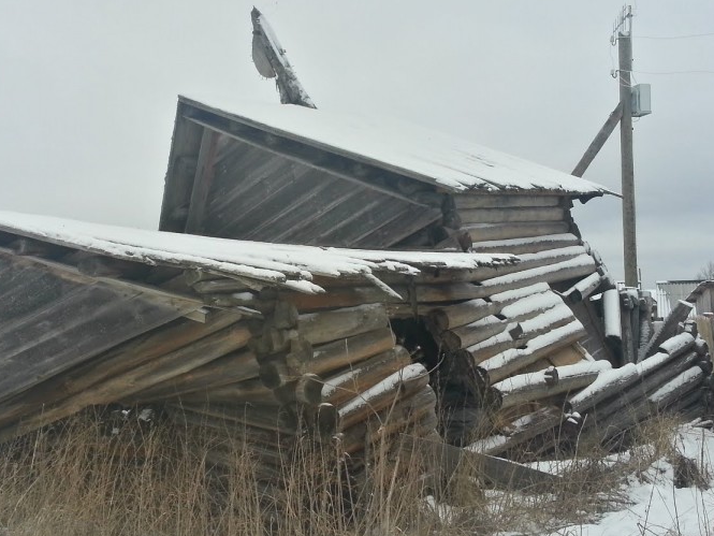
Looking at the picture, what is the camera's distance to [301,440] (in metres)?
5.31

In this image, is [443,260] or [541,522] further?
[443,260]

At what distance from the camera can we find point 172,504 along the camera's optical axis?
5407mm

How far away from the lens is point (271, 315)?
533 cm

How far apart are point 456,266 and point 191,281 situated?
113 inches

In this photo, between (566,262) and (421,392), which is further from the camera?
(566,262)

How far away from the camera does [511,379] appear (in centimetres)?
815

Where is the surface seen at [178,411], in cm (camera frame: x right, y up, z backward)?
(-147, -119, -609)

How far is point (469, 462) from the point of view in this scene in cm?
640

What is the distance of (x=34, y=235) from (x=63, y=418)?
1699 millimetres

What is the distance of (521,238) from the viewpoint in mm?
11672

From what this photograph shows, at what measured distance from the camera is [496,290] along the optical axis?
9132mm

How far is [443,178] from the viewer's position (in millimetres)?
9341

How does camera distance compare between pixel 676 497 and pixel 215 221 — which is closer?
pixel 676 497

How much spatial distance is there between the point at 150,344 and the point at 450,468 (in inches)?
109

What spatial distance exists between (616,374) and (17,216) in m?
7.31

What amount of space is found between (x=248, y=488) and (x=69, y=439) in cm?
158

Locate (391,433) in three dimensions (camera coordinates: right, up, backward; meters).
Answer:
(0.28, -1.37, -6.25)

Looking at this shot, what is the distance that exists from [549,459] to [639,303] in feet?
16.9

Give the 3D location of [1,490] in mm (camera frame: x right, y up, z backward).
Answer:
(-2530, -1585, -5159)

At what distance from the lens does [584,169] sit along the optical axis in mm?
16521

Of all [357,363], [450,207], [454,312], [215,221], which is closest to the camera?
[357,363]

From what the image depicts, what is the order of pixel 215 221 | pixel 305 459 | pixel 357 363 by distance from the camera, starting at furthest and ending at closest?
pixel 215 221
pixel 357 363
pixel 305 459
